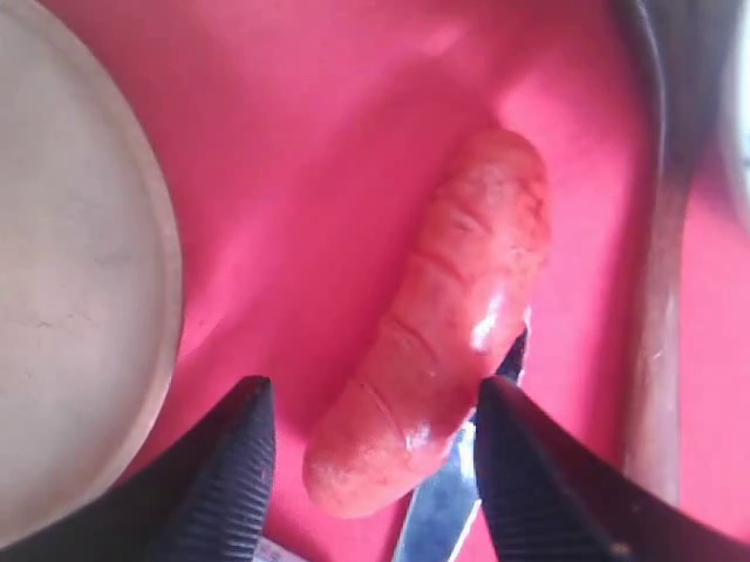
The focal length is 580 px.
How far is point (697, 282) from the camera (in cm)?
13.6
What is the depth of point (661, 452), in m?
0.138
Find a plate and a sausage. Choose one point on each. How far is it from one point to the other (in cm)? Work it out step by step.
Plate: pixel (70, 293), depth ≈ 14.4 cm
Sausage: pixel (447, 328), depth ≈ 11.9 cm
Offset across the image ≈ 9.0 cm
Depth offset = 14.4 - 11.9 = 2.5 cm
Distance = √(offset across the image² + depth offset²) = √(9.0² + 2.5²) = 9.3 cm
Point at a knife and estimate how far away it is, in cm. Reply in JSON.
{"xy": [437, 522], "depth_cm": 14.9}
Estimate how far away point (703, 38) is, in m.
0.126
